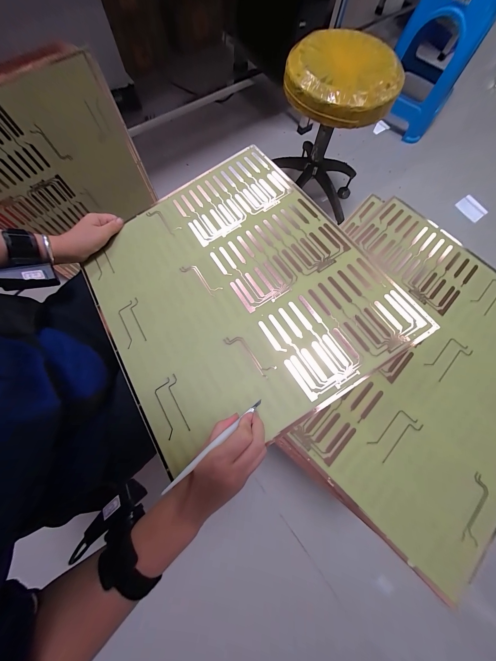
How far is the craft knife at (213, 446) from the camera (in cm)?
26.3
